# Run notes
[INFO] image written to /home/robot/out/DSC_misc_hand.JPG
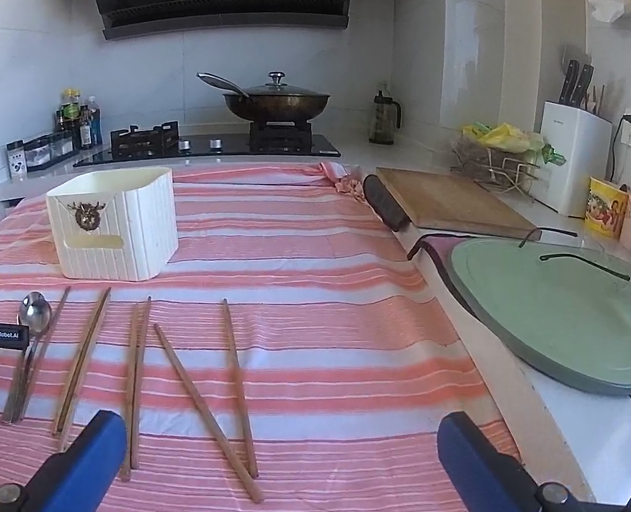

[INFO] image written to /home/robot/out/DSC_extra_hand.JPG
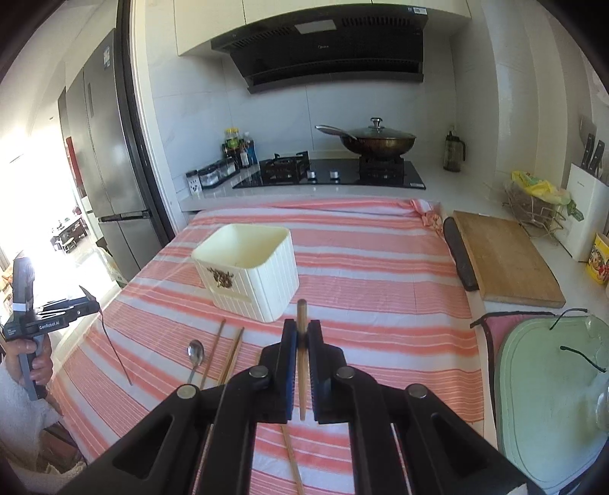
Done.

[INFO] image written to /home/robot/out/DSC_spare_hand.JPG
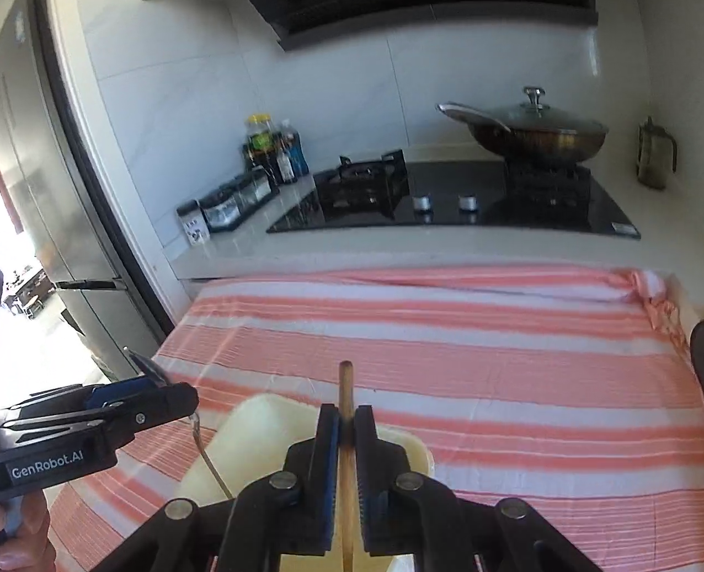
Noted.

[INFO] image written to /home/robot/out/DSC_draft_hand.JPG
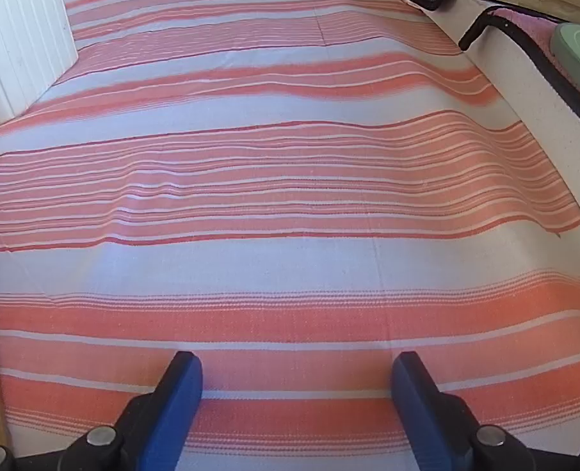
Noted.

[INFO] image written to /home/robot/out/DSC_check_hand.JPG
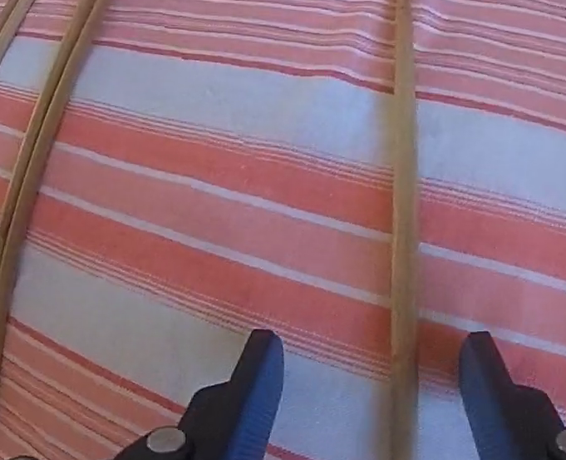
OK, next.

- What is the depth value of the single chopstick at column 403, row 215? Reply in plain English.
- Close to 0.137 m.
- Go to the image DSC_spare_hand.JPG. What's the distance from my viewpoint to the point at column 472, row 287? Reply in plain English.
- The depth is 0.477 m.
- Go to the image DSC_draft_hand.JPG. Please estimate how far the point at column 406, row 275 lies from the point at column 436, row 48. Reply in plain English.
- ~0.232 m
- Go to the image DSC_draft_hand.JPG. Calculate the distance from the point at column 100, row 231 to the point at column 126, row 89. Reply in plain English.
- Estimated: 0.142 m.
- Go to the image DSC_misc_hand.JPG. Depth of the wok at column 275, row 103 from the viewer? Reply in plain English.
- It's 0.979 m away.
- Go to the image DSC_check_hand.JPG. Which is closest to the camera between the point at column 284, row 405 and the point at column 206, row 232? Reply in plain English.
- The point at column 284, row 405.
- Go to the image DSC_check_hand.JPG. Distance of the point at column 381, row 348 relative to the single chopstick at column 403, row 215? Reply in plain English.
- The distance is about 0.037 m.
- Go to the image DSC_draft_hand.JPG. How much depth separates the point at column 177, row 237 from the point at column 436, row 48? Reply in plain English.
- Close to 0.122 m.
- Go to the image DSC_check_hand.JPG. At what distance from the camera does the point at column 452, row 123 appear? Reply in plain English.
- 0.142 m or so.
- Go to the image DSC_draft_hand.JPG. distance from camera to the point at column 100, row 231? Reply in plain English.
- 0.163 m.
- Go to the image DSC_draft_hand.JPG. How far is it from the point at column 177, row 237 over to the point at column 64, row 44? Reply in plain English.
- My estimate is 0.271 m.
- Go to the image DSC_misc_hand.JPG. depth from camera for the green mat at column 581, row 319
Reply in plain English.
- Depth: 0.300 m.
